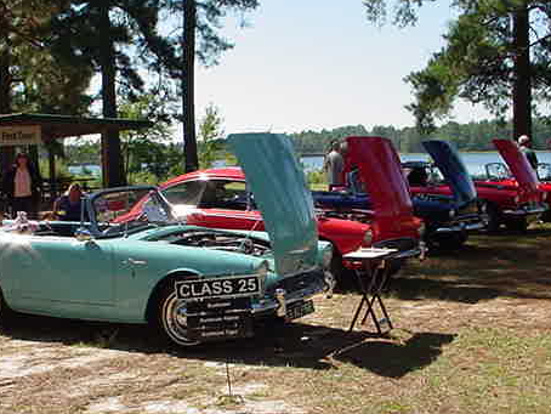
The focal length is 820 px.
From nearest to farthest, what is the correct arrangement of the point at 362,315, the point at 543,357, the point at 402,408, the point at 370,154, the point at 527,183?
the point at 402,408, the point at 543,357, the point at 362,315, the point at 370,154, the point at 527,183

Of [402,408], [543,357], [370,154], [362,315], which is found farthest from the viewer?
[370,154]

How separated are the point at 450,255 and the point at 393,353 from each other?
20.5 ft

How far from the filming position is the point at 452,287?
9.66 m

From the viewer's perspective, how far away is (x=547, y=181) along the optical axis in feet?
55.7

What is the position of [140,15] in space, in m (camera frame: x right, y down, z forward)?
(-4.03, -5.70, 24.61)

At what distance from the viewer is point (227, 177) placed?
10.3 metres

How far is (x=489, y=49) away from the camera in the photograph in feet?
72.5

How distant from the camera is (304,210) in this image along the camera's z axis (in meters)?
7.11

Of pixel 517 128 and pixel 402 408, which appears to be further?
pixel 517 128

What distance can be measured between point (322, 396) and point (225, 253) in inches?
66.7

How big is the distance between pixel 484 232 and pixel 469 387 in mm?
9974

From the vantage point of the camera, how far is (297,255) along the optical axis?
6883mm

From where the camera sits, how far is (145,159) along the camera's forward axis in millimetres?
36104

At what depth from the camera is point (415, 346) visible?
6.75 m

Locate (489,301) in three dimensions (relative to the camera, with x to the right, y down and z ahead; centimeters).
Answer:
(226, 100, 867)

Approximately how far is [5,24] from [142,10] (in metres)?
4.46

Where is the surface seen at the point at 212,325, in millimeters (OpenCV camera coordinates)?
(-459, 873, 5983)

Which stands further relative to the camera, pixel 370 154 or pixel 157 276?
pixel 370 154

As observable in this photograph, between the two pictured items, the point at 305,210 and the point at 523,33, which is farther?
the point at 523,33

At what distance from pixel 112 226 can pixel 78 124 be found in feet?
45.0

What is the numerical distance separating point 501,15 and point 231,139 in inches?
657

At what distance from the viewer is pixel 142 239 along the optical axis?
7.14 m
